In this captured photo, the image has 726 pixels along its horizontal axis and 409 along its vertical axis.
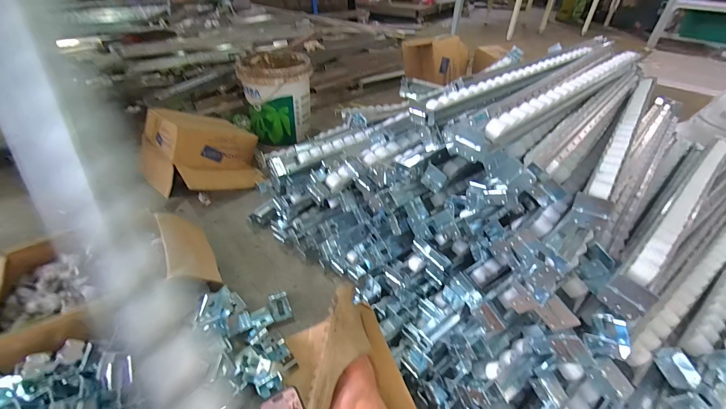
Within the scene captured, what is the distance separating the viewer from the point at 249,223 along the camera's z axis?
3.512 feet

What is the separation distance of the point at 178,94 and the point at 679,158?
1.847 m

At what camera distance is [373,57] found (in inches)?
90.91

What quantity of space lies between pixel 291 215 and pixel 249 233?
6.02 inches

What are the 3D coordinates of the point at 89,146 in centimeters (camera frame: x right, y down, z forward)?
(-19.2, -4.0, 22.8)

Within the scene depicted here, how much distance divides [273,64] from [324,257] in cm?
101.9

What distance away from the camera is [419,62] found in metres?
1.888

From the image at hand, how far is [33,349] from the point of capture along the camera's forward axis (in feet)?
2.202

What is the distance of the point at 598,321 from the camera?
492 millimetres

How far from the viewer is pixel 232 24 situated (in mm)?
2067

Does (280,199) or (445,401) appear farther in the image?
(280,199)

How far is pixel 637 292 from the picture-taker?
38.5 centimetres

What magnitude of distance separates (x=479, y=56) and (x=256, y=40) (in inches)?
57.07

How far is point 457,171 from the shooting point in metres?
0.699

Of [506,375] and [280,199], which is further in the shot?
[280,199]

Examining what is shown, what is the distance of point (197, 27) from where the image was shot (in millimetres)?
2018

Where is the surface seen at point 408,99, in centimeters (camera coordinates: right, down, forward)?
(21.3, -49.3, 153.1)

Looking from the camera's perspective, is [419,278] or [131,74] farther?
[131,74]

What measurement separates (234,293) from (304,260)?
20.5cm

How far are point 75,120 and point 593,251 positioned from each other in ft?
2.123

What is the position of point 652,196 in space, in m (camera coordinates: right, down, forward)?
(0.640, -0.018, 0.720)

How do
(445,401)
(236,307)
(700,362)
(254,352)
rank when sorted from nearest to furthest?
(700,362) < (445,401) < (254,352) < (236,307)

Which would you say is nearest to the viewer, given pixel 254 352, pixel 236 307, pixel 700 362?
pixel 700 362
